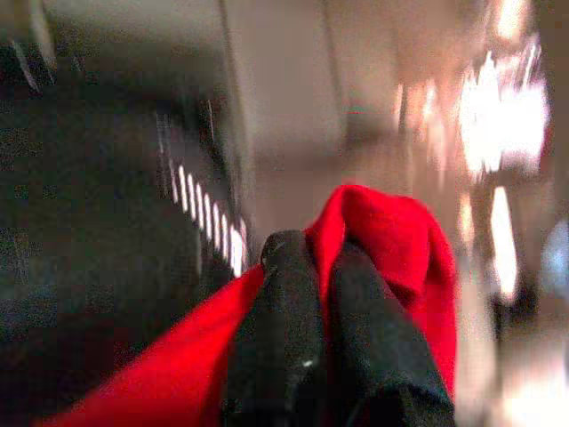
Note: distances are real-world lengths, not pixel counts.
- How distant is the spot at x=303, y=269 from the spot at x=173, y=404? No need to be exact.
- Approx. 35 millimeters.
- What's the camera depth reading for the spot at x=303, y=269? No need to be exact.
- Approx. 72 millimeters.
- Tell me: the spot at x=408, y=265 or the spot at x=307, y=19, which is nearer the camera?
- The spot at x=408, y=265.
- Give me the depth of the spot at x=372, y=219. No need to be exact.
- Approx. 86 millimeters.
